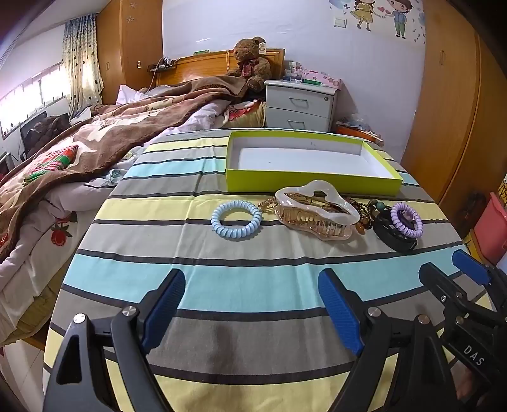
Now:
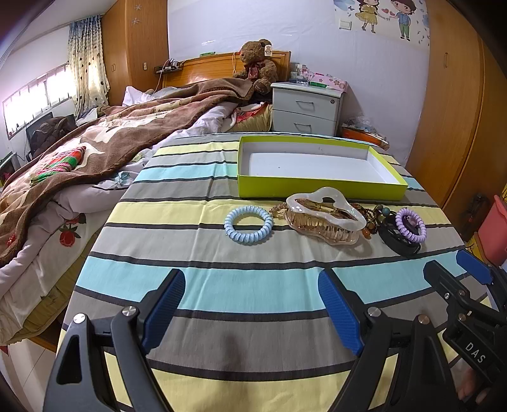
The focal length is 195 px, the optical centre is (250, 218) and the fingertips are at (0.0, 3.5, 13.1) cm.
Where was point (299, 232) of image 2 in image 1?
[289, 227]
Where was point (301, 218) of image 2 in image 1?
[291, 212]
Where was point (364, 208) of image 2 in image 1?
[358, 203]
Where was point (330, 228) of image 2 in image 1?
[321, 223]
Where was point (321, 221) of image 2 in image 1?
[312, 215]
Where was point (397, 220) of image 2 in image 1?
[392, 214]
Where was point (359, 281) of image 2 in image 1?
[354, 278]
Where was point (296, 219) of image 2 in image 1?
[285, 214]
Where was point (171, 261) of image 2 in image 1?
[157, 258]
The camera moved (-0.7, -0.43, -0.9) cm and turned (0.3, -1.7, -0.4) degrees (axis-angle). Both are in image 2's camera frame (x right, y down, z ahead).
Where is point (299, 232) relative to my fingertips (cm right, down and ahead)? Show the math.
Match in image 1: (289, 227)
Lens distortion: small
With the camera's turn undone = (289, 227) rotated by (-0.3, 1.7, 0.4) degrees = (295, 228)
Parallax in x = 295 - 299 = -4 px, too small to triangulate
Estimated depth ≈ 21.5 cm
Right of the camera = (x - centre x) * depth / focal length = (299 - 250) * 21.5 / 195 = 5.4 cm
Down from the camera = (y - centre y) * depth / focal length = (232 - 218) * 21.5 / 195 = 1.5 cm
Offset = (right, down, depth) - fingertips = (5.4, 1.5, 21.5) - (0.0, 3.5, 13.1) = (5.4, -2.0, 8.4) cm
If I closed now, would that point be between the fingertips? no
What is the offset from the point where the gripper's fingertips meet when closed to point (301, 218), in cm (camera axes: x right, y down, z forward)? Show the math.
Match in image 1: (291, 212)
Lens distortion: small
With the camera's turn undone = (291, 212) rotated by (-0.3, 1.7, 0.4) degrees = (297, 213)
Parallax in y = 213 - 218 = -5 px, too small to triangulate
Estimated depth ≈ 20.1 cm
Right of the camera = (x - centre x) * depth / focal length = (301 - 250) * 20.1 / 195 = 5.3 cm
Down from the camera = (y - centre y) * depth / focal length = (218 - 218) * 20.1 / 195 = 0.0 cm
Offset = (right, down, depth) - fingertips = (5.3, 0.0, 20.1) - (0.0, 3.5, 13.1) = (5.3, -3.5, 7.0) cm
If I closed now, would that point be between the fingertips? no
